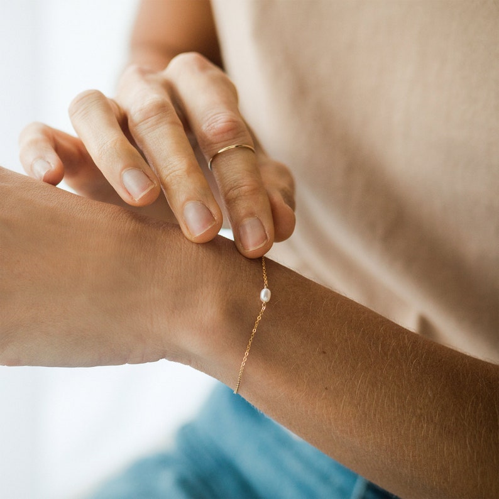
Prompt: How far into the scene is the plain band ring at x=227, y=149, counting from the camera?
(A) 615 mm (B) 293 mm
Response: (B) 293 mm

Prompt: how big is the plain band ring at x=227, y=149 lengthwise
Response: 19 mm.

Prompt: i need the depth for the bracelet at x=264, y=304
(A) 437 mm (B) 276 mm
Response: (B) 276 mm

